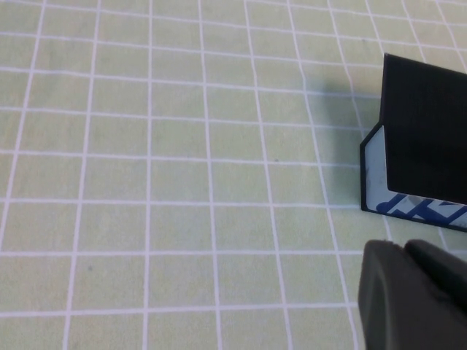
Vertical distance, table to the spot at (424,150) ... 4.1 cm
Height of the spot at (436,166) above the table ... 4.0 cm
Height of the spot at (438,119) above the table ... 4.5 cm
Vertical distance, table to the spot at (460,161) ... 4.2 cm
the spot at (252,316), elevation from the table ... 0.0 cm
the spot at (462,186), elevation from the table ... 4.0 cm
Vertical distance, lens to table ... 30.8 cm
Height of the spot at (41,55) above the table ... 0.0 cm
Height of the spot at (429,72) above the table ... 5.1 cm
